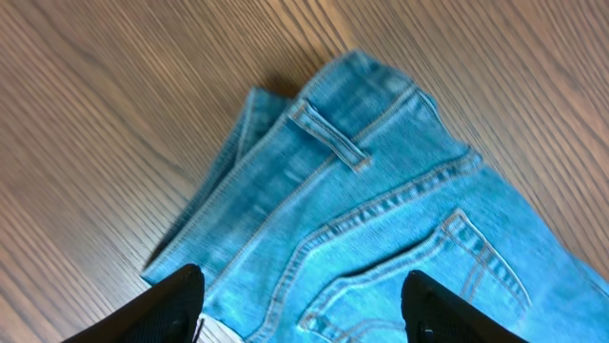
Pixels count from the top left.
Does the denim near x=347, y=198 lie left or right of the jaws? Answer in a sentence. Relative to the end effector, the denim near x=347, y=198 falls on the right.
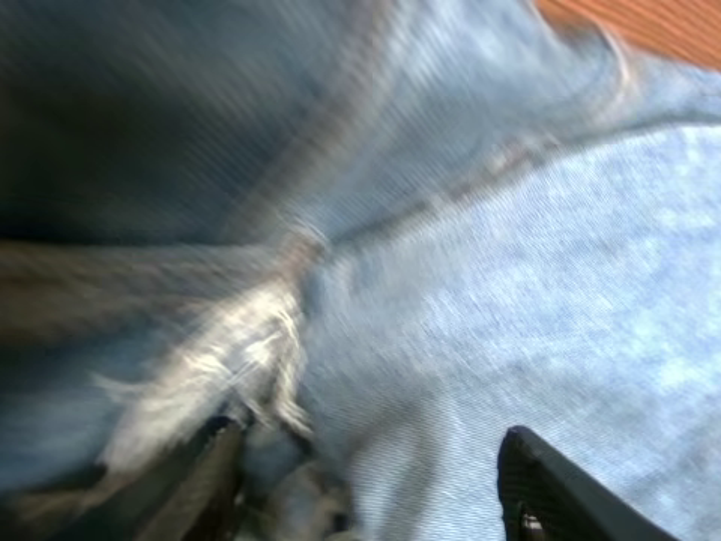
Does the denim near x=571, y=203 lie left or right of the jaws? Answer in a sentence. Relative to the end effector, the denim near x=571, y=203 falls on the right.
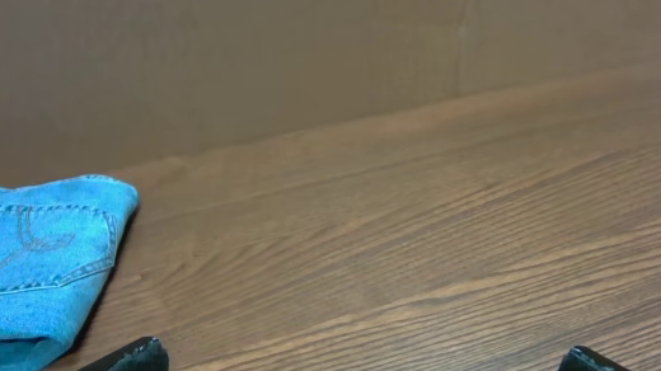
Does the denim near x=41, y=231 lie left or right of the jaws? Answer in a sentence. Relative to the end effector, the denim near x=41, y=231 falls on the left.
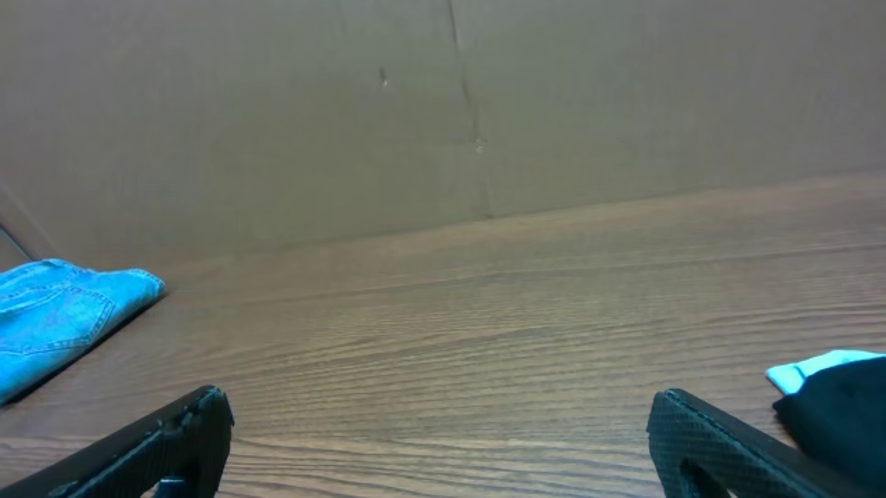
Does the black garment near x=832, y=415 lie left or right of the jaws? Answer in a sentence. Relative to the end effector, the black garment near x=832, y=415 falls on the right.
